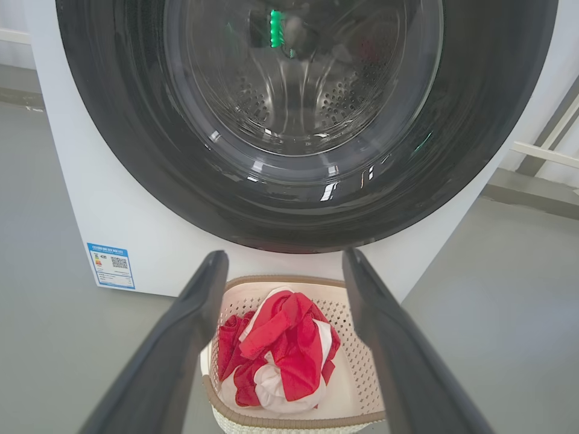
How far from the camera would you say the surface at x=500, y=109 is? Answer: 30.2 cm
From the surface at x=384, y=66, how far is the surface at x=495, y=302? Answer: 70.4 cm
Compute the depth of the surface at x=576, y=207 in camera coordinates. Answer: 124.2 cm
